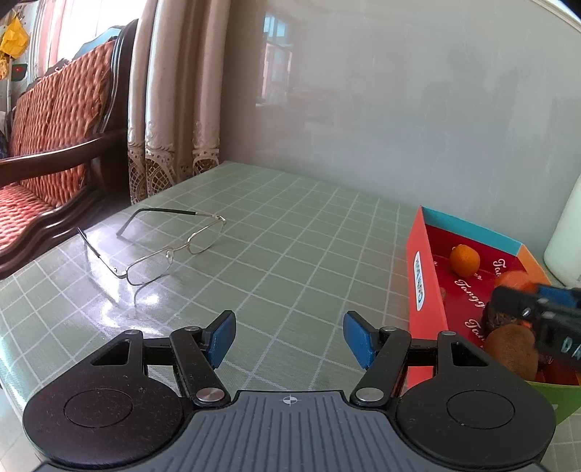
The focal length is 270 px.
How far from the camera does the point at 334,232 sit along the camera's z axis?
33.2cm

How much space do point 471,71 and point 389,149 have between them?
0.235m

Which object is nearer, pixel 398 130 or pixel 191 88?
pixel 398 130

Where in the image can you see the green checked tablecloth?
(276,232)

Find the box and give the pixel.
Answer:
[423,276]

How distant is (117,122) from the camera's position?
510 mm

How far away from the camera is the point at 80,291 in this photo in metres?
0.185

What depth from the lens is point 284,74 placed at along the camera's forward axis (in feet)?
1.526

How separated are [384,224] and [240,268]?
22.4cm

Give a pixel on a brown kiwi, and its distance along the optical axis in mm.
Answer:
[512,350], 135 mm

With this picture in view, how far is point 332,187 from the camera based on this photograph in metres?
0.475

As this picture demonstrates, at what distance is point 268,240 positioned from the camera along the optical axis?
0.968 ft

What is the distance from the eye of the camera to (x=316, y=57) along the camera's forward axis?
1.399ft

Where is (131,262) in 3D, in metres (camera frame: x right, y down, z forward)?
(-0.153, 0.011, 0.231)

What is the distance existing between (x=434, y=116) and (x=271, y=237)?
0.374 meters

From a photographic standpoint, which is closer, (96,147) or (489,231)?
(489,231)

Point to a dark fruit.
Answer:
(498,319)

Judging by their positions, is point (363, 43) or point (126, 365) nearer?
point (126, 365)

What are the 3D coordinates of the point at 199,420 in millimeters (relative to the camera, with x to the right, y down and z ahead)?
(-20, 38, 50)

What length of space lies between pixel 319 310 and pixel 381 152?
376 mm

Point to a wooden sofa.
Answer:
(47,145)

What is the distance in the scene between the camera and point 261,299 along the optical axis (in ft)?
0.714
